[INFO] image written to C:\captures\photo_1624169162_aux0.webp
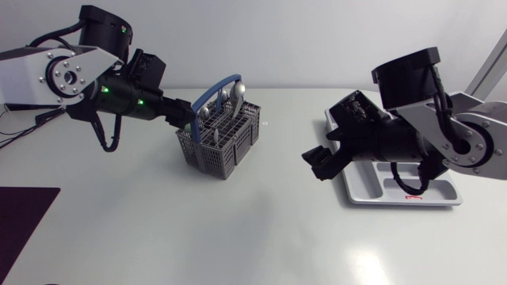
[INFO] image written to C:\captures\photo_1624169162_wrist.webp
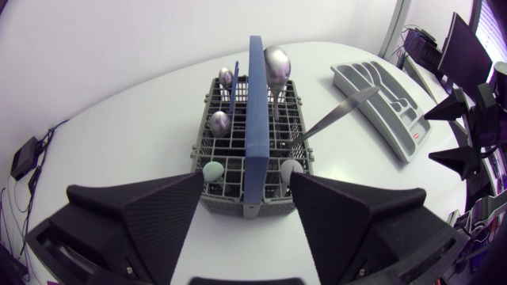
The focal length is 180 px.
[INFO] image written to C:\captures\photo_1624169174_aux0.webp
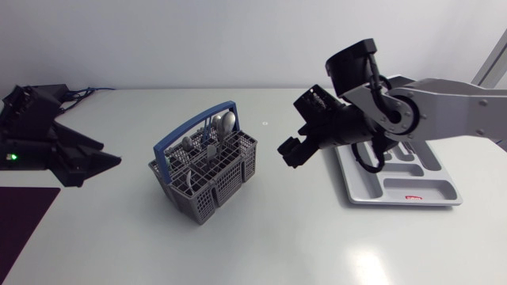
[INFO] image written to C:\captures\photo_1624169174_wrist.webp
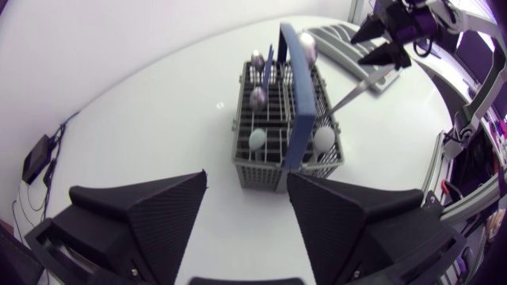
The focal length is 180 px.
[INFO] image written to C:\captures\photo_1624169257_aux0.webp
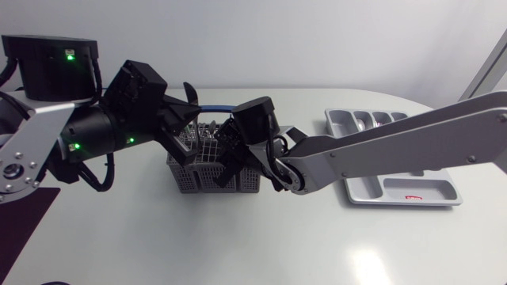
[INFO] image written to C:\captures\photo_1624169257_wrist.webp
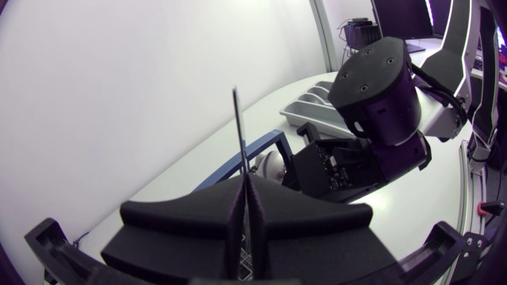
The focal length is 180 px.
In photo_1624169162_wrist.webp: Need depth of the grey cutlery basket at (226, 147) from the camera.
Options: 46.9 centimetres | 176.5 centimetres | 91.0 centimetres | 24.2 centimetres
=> 24.2 centimetres
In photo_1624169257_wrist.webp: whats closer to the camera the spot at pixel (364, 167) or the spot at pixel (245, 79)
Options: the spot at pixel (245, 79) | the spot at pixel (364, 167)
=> the spot at pixel (364, 167)
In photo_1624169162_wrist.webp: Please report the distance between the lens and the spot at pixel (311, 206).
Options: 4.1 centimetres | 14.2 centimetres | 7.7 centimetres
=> 7.7 centimetres
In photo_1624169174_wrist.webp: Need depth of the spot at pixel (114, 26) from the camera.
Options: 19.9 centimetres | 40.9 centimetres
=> 40.9 centimetres
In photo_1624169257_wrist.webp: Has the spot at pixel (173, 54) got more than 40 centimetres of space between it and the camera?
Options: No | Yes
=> Yes
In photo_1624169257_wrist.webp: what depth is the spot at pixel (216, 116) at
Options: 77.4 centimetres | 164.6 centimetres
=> 77.4 centimetres
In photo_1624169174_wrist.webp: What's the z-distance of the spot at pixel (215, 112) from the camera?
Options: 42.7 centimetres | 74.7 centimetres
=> 42.7 centimetres
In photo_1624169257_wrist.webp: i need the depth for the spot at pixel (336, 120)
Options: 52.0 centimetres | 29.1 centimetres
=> 52.0 centimetres
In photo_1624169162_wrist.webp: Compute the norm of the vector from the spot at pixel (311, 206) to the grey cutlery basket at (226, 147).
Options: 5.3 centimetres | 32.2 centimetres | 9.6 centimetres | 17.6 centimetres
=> 17.6 centimetres
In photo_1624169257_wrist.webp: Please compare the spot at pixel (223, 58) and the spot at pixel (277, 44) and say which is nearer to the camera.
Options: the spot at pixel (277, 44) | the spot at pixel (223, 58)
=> the spot at pixel (223, 58)
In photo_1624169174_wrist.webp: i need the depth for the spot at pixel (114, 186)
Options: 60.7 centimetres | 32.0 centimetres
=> 32.0 centimetres
